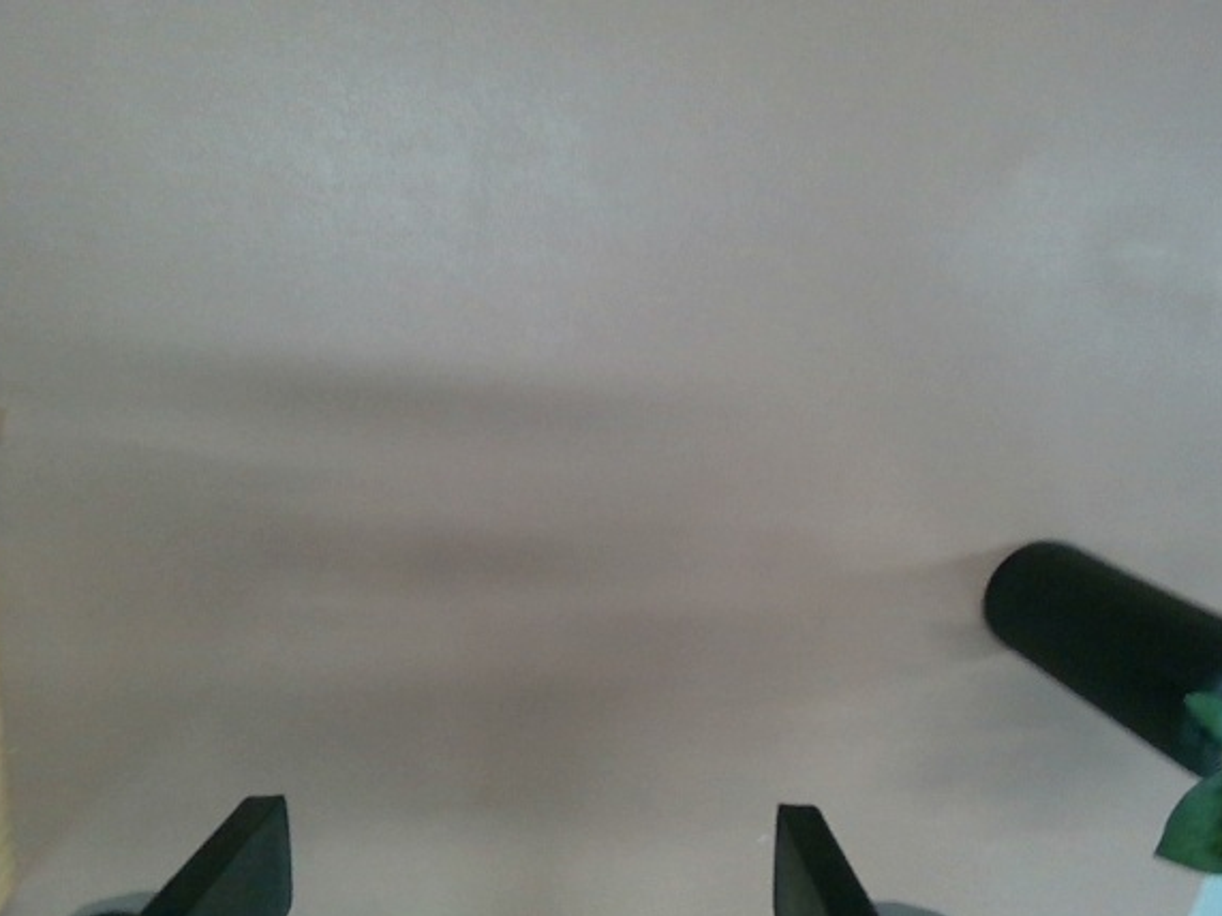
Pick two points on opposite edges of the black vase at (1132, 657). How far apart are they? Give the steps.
True size ≈ 8.7 cm
Endpoints: (1106, 711), (1165, 592)
Size in the image = √((1165 − 1106)² + (711 − 592)²) = 133 px
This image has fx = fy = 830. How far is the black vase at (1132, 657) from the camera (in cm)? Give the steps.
Depth = focal length × true size ÷ size in the image = 830 × 8.7 ÷ 133 = 54.3 cm
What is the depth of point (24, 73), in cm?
42.6
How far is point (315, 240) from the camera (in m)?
0.476
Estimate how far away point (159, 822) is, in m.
0.566
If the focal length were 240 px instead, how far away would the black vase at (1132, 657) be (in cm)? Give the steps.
Depth = focal length × true size ÷ size in the image = 240 × 8.7 ÷ 133 = 15.7 cm
